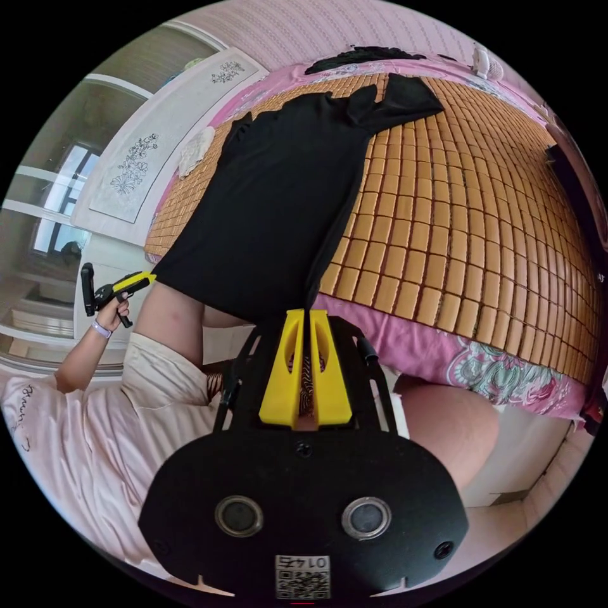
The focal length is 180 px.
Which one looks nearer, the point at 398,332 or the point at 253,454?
the point at 253,454

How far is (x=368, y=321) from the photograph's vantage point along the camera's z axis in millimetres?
217

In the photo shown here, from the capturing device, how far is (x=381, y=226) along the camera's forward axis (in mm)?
218

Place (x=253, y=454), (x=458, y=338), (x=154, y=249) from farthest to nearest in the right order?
(x=154, y=249), (x=458, y=338), (x=253, y=454)

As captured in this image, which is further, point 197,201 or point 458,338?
point 197,201

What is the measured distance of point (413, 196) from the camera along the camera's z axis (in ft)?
0.656

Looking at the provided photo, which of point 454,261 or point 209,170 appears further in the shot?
point 209,170

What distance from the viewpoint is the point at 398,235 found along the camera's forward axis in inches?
8.11

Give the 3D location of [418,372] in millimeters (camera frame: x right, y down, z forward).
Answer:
(155, 86, 206)

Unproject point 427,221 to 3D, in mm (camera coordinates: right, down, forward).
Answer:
(164, -118, 189)

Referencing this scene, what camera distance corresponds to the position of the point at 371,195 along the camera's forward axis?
229mm

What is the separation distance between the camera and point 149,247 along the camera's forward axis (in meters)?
0.710

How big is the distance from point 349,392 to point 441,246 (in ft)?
0.732

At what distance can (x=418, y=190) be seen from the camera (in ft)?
0.643

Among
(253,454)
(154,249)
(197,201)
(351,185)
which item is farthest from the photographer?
(154,249)

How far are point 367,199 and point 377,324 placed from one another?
0.187 meters

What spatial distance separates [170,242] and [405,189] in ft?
2.482

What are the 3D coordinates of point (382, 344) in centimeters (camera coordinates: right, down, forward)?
(10.1, 4.6, 21.5)

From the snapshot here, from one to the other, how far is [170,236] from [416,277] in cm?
81.0

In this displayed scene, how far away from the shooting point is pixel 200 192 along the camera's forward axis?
0.475 metres

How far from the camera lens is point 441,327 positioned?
0.171 m

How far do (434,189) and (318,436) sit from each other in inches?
12.48

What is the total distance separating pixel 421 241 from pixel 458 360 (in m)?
0.159
